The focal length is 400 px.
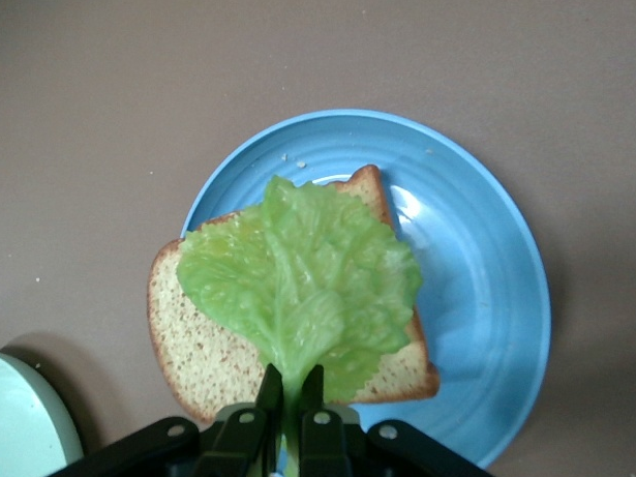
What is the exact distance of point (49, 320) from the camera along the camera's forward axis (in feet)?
1.078

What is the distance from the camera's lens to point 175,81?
0.271 metres

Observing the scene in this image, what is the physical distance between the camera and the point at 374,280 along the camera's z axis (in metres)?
0.163

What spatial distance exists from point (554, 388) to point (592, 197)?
0.092 meters

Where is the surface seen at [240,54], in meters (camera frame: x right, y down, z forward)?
(-0.048, -0.115, 0.251)

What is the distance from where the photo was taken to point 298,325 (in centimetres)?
15.2

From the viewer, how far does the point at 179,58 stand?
10.59 inches

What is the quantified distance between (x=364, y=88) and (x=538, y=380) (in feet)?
0.549

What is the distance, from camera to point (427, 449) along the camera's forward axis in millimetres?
101

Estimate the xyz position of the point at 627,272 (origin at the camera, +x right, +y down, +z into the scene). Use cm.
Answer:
(13.9, 1.5, 17.6)

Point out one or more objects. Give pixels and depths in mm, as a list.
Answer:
- slice (203, 351): 213 mm
- leaf (300, 289): 156 mm

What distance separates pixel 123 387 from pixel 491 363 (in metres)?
0.259

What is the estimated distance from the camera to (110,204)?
298 mm

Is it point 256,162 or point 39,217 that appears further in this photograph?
point 39,217

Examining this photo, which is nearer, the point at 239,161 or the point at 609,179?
the point at 609,179

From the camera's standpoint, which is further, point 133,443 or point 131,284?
point 131,284

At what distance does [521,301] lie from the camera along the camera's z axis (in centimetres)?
17.7

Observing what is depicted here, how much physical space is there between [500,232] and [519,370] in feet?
0.207
